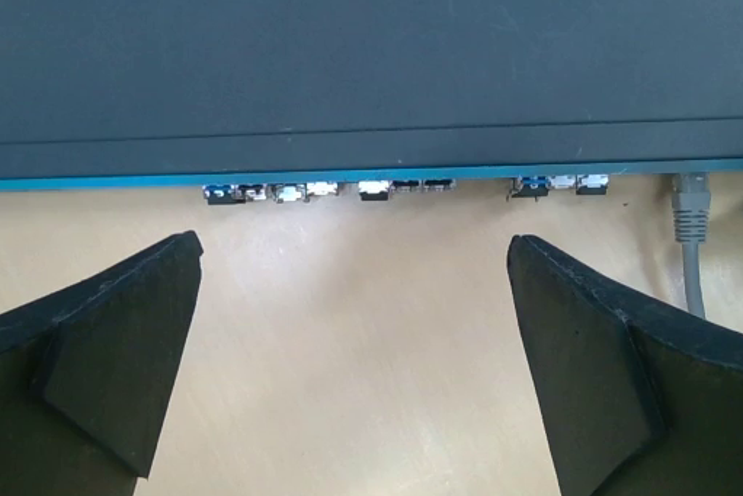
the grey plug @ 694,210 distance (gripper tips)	163 millimetres
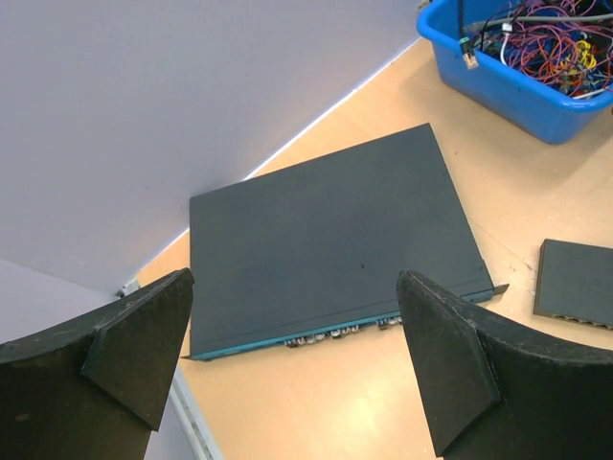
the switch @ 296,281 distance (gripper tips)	416 millimetres
